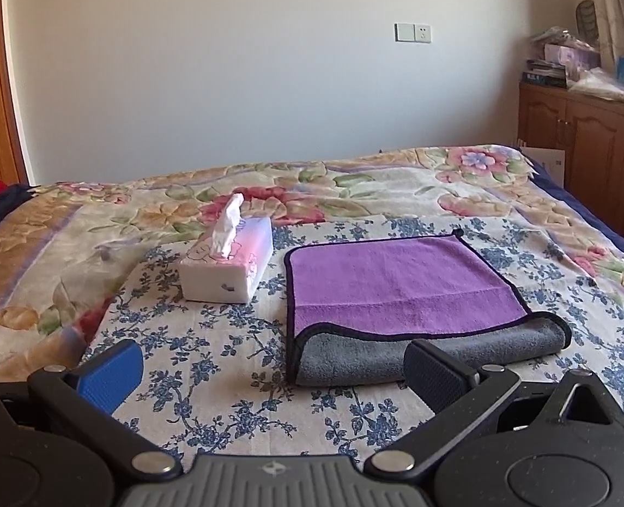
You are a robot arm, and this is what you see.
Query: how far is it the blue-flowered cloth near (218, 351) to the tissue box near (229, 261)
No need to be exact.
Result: about 115 mm
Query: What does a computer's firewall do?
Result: Blocks unwanted network traffic
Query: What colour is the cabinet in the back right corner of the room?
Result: Reddish brown
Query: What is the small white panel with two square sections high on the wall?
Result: A light switch and power socket
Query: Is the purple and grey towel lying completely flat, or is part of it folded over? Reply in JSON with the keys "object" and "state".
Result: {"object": "towel", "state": "partly folded over"}
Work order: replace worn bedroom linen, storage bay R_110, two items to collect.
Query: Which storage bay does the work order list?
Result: R_110
